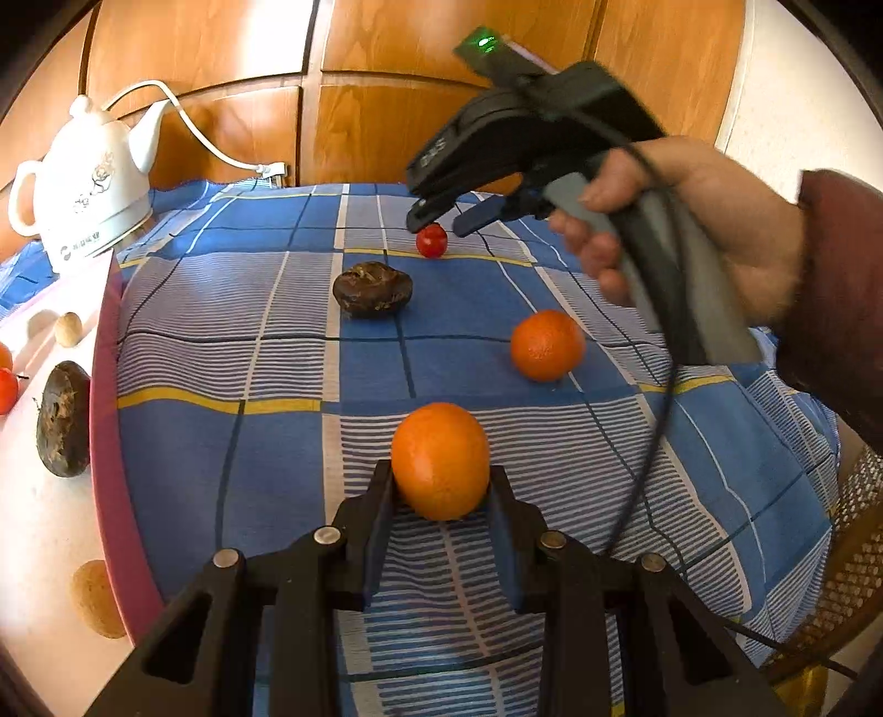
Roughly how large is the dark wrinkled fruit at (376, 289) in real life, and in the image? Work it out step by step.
Actual span ≈ 4.6 cm
Edges: (332, 289), (412, 289)
Span in pixels = 412 - 332 = 80 px
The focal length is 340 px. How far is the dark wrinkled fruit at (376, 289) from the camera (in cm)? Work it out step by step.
Depth = focal length * actual span / span in pixels = 340 * 4.6 / 80 = 19.5 cm
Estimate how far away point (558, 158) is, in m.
0.11
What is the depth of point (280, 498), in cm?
10.6
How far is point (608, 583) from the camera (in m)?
0.06
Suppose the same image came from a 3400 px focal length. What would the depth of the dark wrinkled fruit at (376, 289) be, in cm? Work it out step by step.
Depth = focal length * actual span / span in pixels = 3400 * 4.6 / 80 = 195.5 cm
